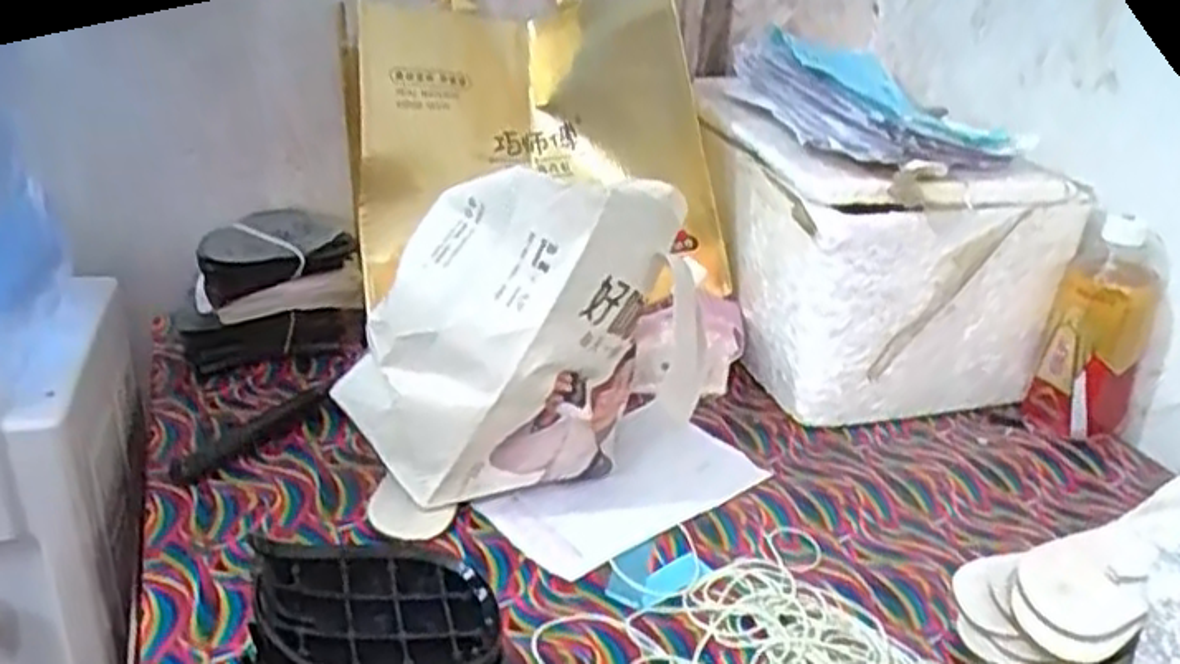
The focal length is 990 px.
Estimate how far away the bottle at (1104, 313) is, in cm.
80.3
